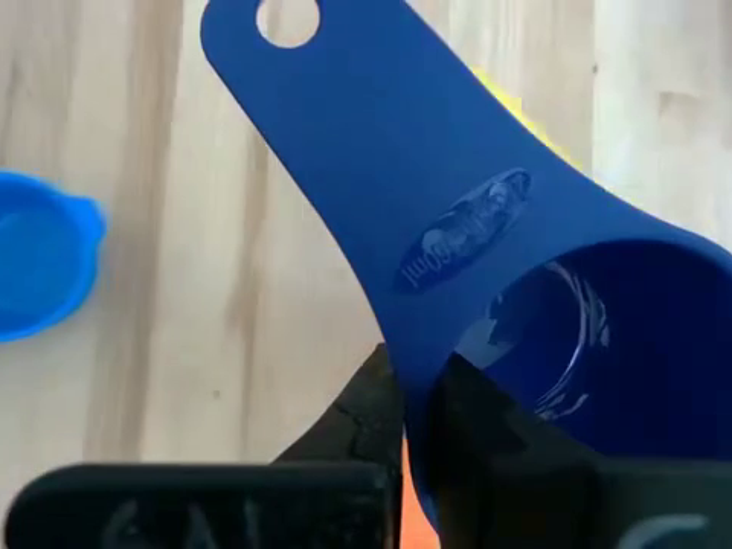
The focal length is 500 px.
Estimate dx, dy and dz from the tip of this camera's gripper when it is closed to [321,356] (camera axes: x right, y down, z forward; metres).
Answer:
(-0.030, 0.022, 0.136)

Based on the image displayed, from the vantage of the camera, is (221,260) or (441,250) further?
(221,260)

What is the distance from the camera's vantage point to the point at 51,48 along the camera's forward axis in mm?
227

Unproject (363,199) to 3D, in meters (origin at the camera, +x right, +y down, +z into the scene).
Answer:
(0.000, -0.013, 0.083)

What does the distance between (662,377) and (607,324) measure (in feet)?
0.055

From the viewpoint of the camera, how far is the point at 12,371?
21.3 centimetres

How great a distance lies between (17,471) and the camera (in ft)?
0.689

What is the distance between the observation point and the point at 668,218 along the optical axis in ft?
0.992

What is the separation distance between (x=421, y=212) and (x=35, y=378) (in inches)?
8.37

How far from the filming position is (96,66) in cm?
23.1

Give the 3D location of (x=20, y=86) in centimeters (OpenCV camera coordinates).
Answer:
(-16.0, -8.7, 22.2)

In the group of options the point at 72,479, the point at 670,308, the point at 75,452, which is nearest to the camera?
the point at 72,479

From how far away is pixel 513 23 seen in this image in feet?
0.942

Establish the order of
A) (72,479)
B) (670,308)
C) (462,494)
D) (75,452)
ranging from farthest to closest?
1. (75,452)
2. (670,308)
3. (462,494)
4. (72,479)

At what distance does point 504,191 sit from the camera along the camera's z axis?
8.4cm

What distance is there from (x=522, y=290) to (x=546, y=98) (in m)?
0.206

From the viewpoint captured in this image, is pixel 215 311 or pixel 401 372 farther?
pixel 215 311

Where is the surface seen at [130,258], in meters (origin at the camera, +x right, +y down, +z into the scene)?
(-0.111, -0.008, 0.228)

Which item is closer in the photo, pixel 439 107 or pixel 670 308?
pixel 439 107

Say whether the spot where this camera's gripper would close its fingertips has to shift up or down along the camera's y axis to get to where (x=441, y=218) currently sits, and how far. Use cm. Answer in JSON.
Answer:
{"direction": "up", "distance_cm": 2.9}

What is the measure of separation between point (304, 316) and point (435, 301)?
16.6cm

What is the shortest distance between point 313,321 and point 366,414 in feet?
0.583

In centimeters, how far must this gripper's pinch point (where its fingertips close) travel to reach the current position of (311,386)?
14.3

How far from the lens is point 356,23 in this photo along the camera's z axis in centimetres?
7.9

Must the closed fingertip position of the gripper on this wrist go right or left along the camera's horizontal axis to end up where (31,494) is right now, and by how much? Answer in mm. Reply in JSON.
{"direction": "left", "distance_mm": 32}

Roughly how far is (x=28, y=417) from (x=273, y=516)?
0.765 ft

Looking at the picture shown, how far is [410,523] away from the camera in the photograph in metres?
0.209
